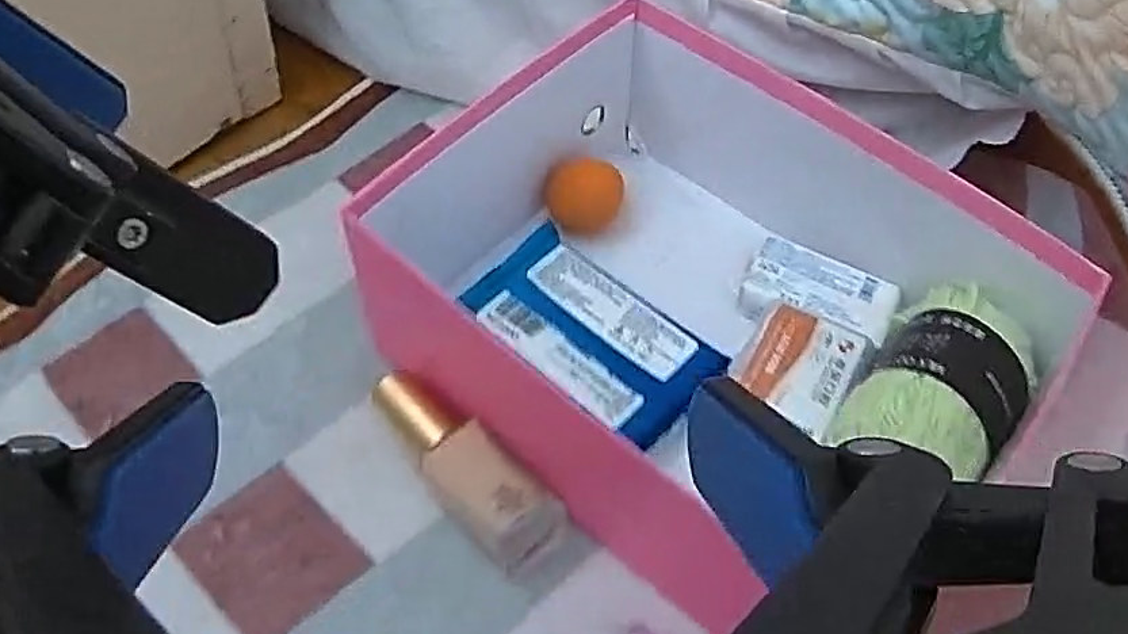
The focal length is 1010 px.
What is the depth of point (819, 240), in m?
0.504
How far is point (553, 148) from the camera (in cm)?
53.2
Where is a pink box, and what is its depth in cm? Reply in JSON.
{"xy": [520, 381], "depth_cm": 37.9}
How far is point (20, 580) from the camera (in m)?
0.065
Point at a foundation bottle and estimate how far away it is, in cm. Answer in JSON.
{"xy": [471, 482], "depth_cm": 41.8}
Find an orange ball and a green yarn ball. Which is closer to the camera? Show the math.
Orange ball: pixel (585, 193), depth ≈ 52.3 cm
Green yarn ball: pixel (933, 386), depth ≈ 38.0 cm
Depths: 38.0 < 52.3
Closer: green yarn ball
